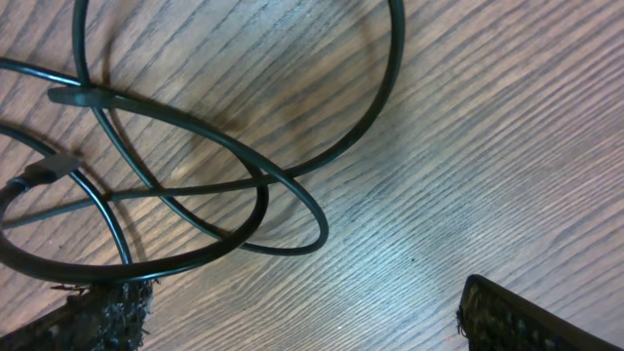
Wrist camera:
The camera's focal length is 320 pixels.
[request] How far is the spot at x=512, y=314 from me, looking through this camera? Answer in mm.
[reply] 74
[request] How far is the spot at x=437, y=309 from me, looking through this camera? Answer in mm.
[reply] 200
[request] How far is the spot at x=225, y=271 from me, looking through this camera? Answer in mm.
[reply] 188
